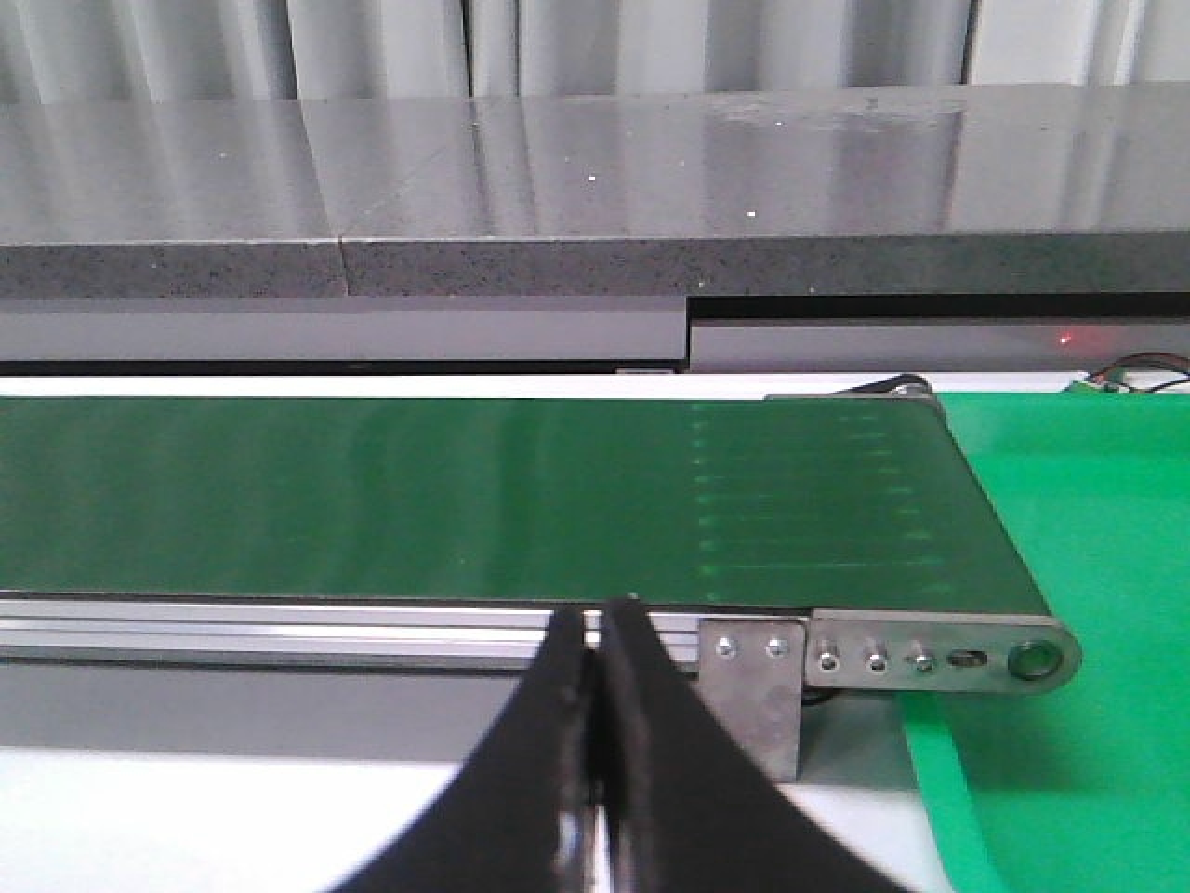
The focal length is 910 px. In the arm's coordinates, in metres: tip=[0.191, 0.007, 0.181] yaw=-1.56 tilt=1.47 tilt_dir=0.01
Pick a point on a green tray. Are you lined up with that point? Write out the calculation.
Green tray: at (1055, 791)
Going straight down, the gripper lands: below the picture
Offset right in the picture: about 0.145 m
Offset up in the picture: about 0.134 m
Picture right, in the arm's axes = (cos(yaw), sin(yaw)) = (cos(-1.56), sin(-1.56)) = (0.011, -1.000)
Picture up, in the arm's axes = (-sin(yaw), cos(yaw)) = (1.000, 0.011)
Move = offset right * picture right + offset up * picture up = 0.145 * (0.011, -1.000) + 0.134 * (1.000, 0.011) = (0.136, -0.144) m
New position = tip + move = (0.191, 0.007) + (0.136, -0.144) = (0.327, -0.137) m
Length of the move = sqrt(0.136^2 + (-0.144)^2) = 0.198 m
Lined up (within 0.02 m)? 0.198 >= 0.02, so no
